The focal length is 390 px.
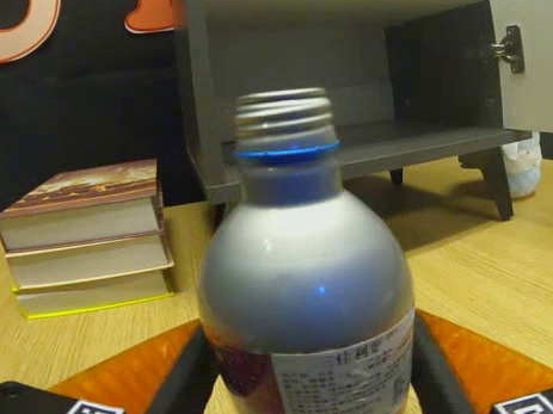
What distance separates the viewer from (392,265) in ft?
0.338

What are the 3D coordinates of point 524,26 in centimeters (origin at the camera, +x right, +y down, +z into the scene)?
(27.1, -21.2, 30.6)

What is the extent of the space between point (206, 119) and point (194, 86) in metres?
0.032

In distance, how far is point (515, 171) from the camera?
45.2 cm

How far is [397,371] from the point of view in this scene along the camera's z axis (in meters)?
0.109

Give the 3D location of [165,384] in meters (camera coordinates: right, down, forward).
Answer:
(-0.034, 0.063, 0.103)

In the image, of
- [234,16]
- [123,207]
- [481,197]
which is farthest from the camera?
[481,197]

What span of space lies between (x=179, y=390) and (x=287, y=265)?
0.187 ft

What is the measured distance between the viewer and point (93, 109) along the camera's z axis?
2.143 feet

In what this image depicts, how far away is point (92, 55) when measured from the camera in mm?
619

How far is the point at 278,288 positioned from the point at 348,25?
21.76 inches

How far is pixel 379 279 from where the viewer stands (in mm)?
99

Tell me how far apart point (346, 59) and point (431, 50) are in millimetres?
142

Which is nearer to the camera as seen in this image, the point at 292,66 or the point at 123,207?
the point at 123,207

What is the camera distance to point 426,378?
0.350 ft

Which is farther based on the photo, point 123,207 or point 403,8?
point 403,8

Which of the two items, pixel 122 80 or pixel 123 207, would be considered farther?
pixel 122 80

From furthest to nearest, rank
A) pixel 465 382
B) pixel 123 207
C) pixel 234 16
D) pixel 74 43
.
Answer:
1. pixel 74 43
2. pixel 234 16
3. pixel 123 207
4. pixel 465 382

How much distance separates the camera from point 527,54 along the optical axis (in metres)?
0.316

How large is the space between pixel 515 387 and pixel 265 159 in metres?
0.103

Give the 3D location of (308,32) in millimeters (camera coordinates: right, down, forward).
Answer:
(47, -299, 523)

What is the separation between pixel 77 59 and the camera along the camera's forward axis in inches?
24.13

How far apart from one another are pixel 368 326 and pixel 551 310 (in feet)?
0.885
